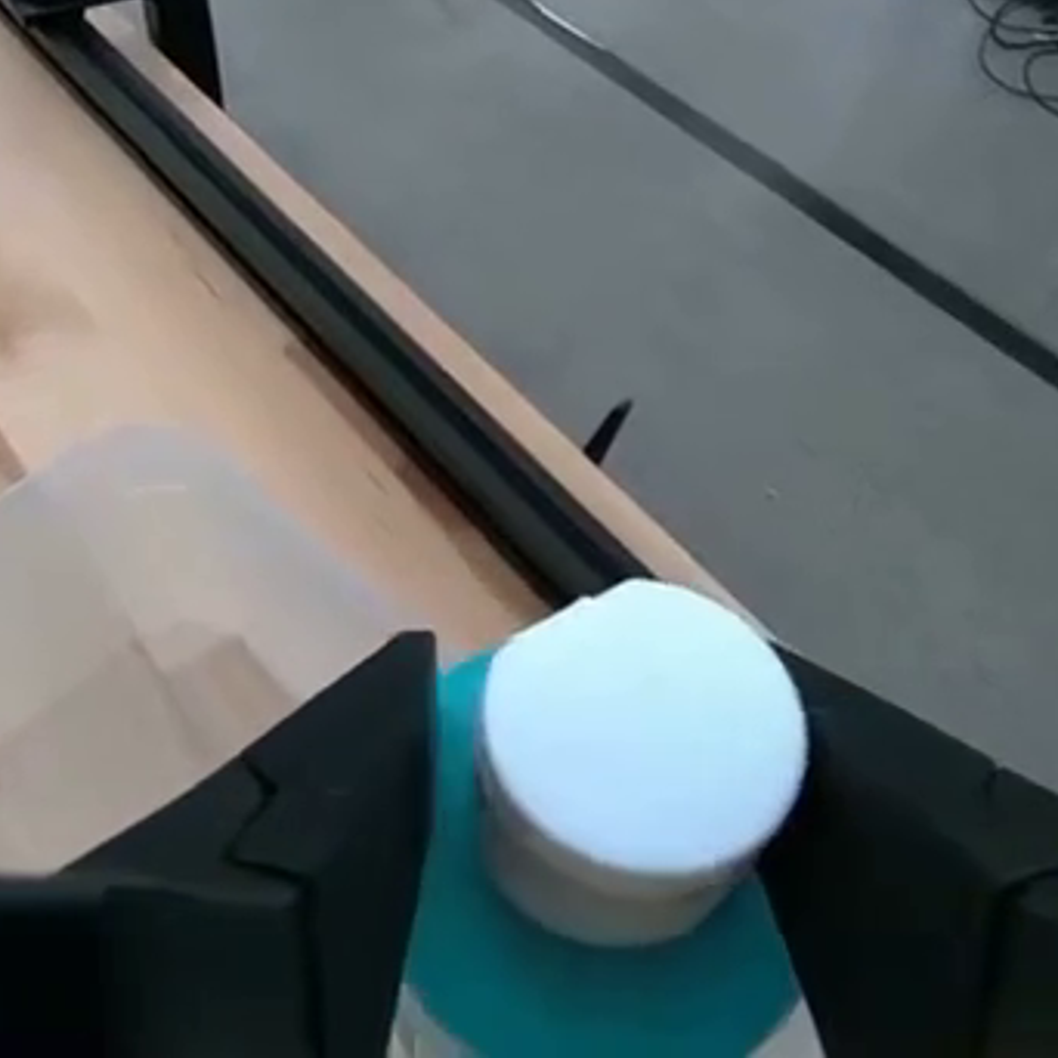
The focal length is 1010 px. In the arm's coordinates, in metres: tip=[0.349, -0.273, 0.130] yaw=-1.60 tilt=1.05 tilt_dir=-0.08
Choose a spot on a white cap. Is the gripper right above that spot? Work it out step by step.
White cap: pixel (641, 734)
Where the gripper would land: (589, 677)
Error right in the image ≈ 0.000 m
Error up in the image ≈ -0.016 m
Image right, in the arm's axes = (cos(yaw), sin(yaw)) = (cos(-1.60), sin(-1.60)) = (-0.029, -1.000)
Image up, in the arm's axes = (-sin(yaw), cos(yaw)) = (1.000, -0.029)
Move = error right × image right + error up × image up = 0.000 × (-0.029, -1.000) + (-0.016) × (1.000, -0.029) = (-0.016, 0.000) m
New position = tip + move = (0.349, -0.273) + (-0.016, 0.000) = (0.333, -0.273) m
Length of the move = √((-0.016)² + 0.000²) = 0.016 m
Lined up (within 0.02 m)? 0.016 < 0.02, so yes
